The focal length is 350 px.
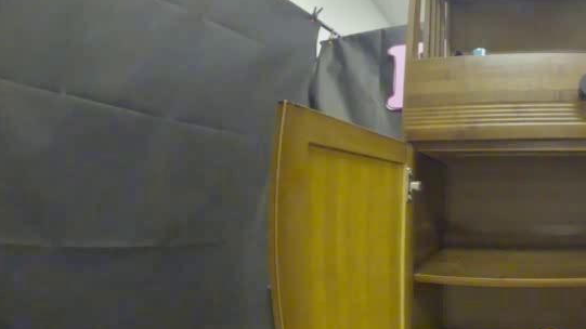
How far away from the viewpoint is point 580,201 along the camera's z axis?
0.448 metres

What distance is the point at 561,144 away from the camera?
1.004 feet

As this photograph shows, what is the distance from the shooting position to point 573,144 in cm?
29.7

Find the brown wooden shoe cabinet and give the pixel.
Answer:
[572, 105]

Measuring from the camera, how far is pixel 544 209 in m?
0.484

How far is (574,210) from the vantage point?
1.486 feet
